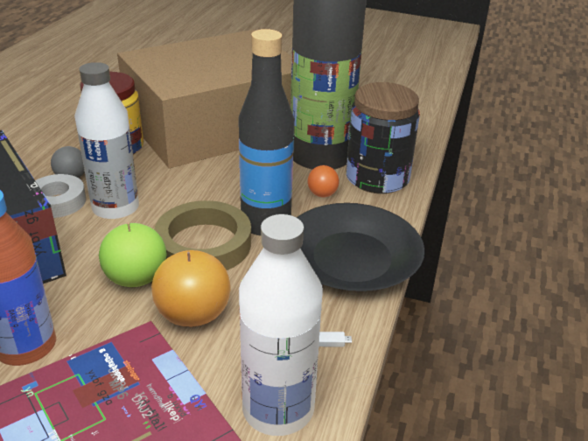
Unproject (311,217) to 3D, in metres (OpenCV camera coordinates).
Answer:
(0.020, -0.004, 0.796)

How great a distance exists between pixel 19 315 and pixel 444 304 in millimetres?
1412

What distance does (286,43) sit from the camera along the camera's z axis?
4.159 feet

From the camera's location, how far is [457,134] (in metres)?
1.540

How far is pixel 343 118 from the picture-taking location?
87.5 cm

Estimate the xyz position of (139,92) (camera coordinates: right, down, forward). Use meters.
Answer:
(-0.205, -0.171, 0.919)

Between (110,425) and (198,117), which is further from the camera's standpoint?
(198,117)

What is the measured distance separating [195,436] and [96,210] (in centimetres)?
35.7

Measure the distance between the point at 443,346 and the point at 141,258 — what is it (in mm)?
1196

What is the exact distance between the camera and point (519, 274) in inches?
76.90

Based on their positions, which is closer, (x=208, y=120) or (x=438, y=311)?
(x=208, y=120)

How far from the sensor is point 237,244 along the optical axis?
2.435 ft

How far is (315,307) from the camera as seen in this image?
505 mm

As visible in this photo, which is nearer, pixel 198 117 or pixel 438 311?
pixel 198 117

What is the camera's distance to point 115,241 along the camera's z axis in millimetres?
687

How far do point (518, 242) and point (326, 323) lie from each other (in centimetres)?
154.2

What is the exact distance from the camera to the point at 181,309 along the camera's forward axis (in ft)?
2.084
